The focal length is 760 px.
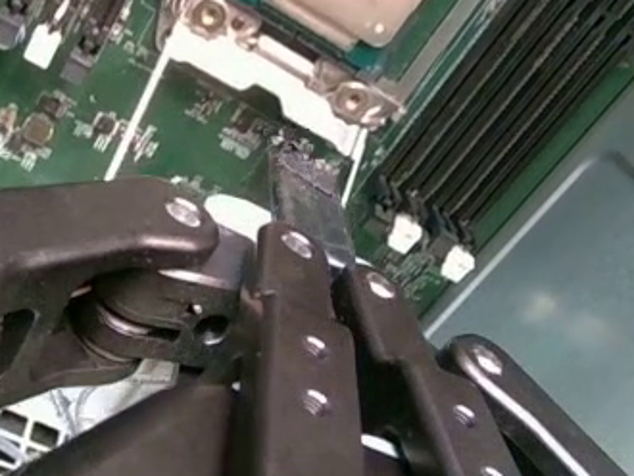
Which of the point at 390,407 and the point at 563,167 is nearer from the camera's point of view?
the point at 390,407

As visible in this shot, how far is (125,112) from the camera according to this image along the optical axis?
0.216m

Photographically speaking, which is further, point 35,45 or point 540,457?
point 35,45

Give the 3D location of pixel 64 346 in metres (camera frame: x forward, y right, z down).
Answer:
(0.104, -0.036, 0.015)

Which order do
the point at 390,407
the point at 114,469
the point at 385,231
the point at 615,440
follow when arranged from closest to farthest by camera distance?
the point at 114,469 → the point at 390,407 → the point at 615,440 → the point at 385,231

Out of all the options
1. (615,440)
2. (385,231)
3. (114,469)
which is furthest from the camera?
(385,231)

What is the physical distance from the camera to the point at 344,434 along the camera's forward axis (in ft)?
0.269

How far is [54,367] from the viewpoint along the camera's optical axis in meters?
0.101

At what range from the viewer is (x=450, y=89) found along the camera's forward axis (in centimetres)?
22.1

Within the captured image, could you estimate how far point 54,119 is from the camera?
0.214 m

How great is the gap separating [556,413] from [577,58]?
0.132 metres

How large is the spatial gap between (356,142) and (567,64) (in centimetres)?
6.4

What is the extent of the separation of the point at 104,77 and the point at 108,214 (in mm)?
119

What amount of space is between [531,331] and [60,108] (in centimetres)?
14.8

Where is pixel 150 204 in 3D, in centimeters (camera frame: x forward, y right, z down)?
(11.1, -2.5, -0.5)

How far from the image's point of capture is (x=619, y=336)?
0.633 ft

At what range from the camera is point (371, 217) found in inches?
8.76

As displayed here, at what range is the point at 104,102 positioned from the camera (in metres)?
0.213

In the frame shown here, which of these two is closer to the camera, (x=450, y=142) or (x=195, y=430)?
(x=195, y=430)

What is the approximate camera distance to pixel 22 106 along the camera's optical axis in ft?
0.693

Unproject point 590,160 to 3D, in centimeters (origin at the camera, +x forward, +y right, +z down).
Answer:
(23.2, 7.9, -2.3)
